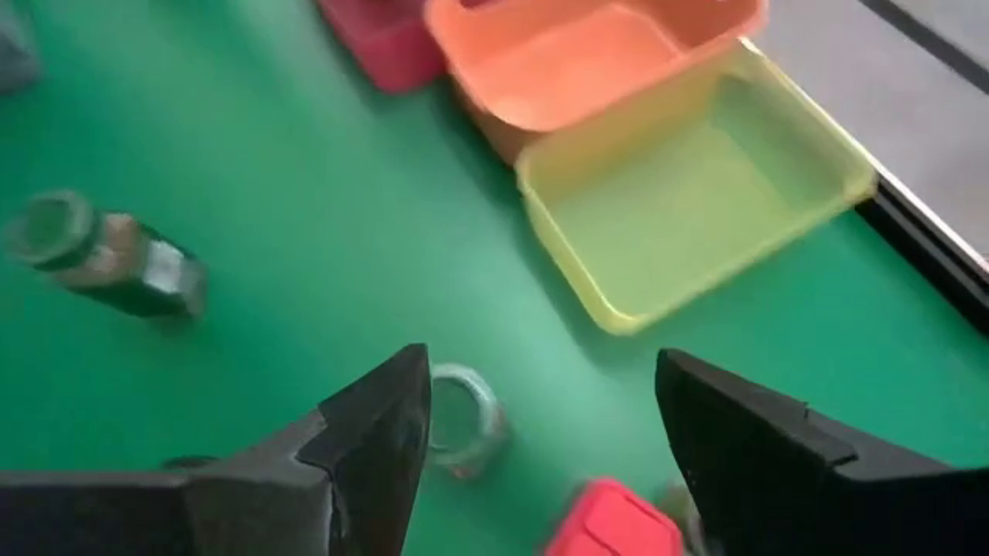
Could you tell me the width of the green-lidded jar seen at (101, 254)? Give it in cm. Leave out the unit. 5.3
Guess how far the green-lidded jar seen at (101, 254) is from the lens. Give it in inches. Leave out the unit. 10.8
